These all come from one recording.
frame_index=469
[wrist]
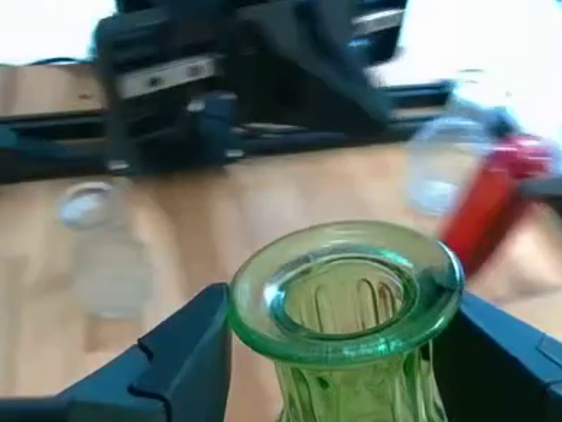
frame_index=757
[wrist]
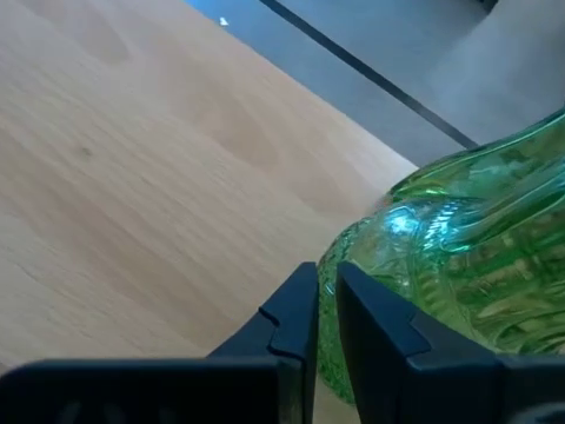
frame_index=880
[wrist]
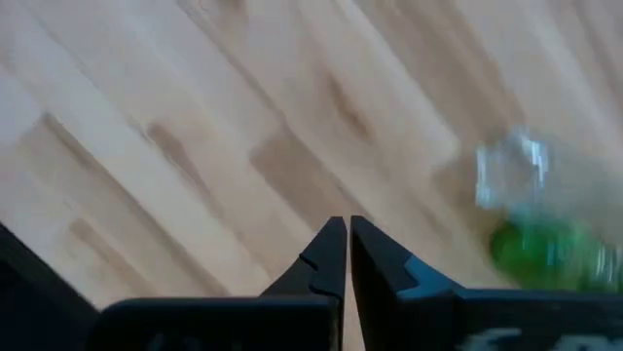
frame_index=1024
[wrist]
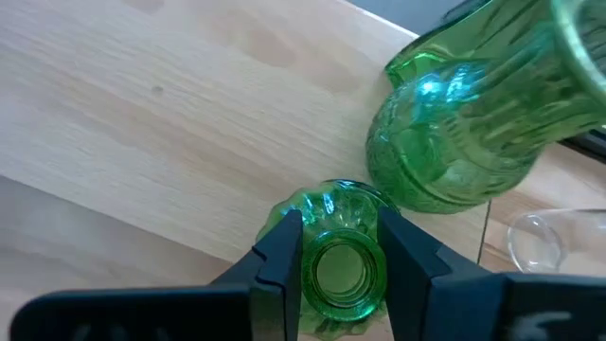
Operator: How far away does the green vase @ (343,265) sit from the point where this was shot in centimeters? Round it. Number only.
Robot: 9
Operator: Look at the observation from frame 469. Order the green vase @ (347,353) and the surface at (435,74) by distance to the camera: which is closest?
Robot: green vase @ (347,353)
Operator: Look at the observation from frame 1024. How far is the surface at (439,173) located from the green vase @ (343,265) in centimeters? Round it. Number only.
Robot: 8
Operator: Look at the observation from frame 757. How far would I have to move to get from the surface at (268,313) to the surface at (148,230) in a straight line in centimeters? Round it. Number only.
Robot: 11
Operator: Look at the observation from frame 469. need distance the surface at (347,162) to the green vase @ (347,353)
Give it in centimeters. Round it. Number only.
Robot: 43
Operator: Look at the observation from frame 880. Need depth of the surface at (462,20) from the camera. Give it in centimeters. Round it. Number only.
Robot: 22
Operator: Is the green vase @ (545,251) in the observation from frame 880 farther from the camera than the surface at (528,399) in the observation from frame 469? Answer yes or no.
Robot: yes
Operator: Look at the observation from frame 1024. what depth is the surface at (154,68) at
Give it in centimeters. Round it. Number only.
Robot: 19
